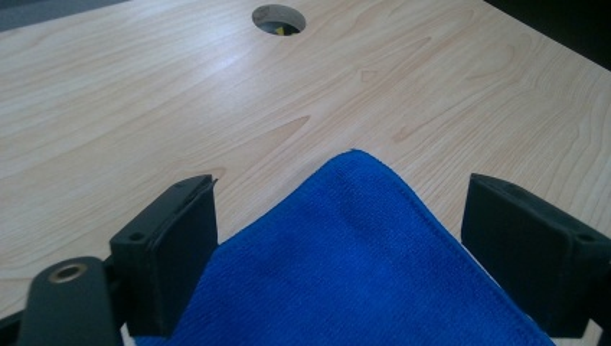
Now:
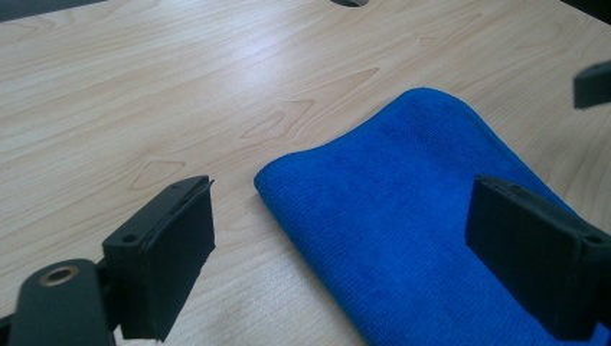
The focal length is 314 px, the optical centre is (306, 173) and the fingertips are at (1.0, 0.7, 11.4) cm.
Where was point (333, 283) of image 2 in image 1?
out of view
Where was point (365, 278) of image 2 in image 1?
out of view
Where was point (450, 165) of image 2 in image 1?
[382, 252]
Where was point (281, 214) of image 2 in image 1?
out of view
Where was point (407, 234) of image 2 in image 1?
out of view
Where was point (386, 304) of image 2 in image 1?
out of view
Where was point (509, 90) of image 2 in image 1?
[458, 133]
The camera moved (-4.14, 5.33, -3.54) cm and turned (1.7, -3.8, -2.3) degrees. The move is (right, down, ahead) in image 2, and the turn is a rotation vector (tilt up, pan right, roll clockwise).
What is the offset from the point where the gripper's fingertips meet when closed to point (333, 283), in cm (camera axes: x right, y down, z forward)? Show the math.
In image 1: out of view, so can't triangulate
Depth ≈ 14.6 cm
Right of the camera = (x - centre x) * depth / focal length = (333 - 306) * 14.6 / 314 = 1.3 cm
Down from the camera = (y - centre y) * depth / focal length = (283 - 173) * 14.6 / 314 = 5.1 cm
From the fingertips = (right, down, depth) - fingertips = (1.3, 5.1, 14.6) - (1.0, 0.7, 11.4) = (0.3, 4.4, 3.2) cm
Is that point where the fingertips would close? no
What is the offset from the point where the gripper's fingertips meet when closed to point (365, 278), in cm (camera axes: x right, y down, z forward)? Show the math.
In image 1: out of view, so can't triangulate
Depth ≈ 14.8 cm
Right of the camera = (x - centre x) * depth / focal length = (365 - 306) * 14.8 / 314 = 2.8 cm
Down from the camera = (y - centre y) * depth / focal length = (278 - 173) * 14.8 / 314 = 4.9 cm
From the fingertips = (right, down, depth) - fingertips = (2.8, 4.9, 14.8) - (1.0, 0.7, 11.4) = (1.8, 4.2, 3.4) cm
Is that point where the fingertips would close? no
